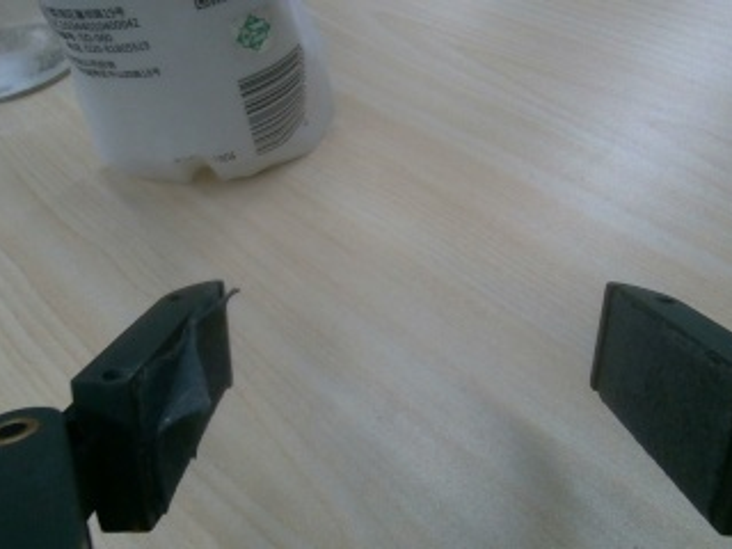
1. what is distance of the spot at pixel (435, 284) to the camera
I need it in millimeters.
Roughly 152 mm
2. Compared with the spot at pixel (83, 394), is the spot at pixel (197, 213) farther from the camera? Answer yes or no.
Yes
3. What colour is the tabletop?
The tabletop is a light beige wood colour.
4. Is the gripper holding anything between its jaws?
No, nothing is held.
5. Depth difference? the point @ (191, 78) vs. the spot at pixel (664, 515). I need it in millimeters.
Roughly 26 mm
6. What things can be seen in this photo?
A white container with printed text and a barcode, part of a clear or silvery object at the left edge, and two dark gripper jaws are seen over a wooden-looking table.
